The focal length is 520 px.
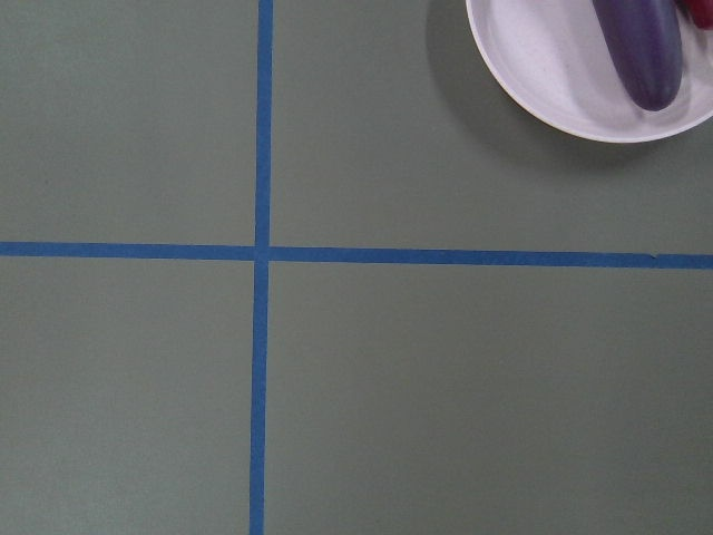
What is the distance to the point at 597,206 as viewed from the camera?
1.169 feet

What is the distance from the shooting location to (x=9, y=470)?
14.50 inches

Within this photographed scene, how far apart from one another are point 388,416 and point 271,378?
0.086 metres

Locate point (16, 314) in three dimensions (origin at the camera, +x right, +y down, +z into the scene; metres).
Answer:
(-0.242, 0.032, 0.366)

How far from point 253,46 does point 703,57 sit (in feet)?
1.001

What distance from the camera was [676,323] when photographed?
356 millimetres

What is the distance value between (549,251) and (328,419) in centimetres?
19.4

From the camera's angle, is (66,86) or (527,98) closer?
(527,98)

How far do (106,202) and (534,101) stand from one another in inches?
11.79

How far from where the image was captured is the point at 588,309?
0.358 metres

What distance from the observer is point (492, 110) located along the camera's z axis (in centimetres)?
35.7

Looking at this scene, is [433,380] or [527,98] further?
[433,380]

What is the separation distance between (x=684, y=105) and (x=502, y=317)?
18.3 centimetres

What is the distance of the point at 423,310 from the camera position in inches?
14.18

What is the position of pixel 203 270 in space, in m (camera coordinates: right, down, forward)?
(-0.107, 0.000, 0.363)

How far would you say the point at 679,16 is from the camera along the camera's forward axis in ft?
1.139

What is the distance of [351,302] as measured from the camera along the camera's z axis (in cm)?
36.1

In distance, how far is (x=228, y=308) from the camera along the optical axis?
363 mm

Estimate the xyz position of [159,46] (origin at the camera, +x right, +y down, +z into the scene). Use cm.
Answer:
(-13.7, -15.6, 36.1)
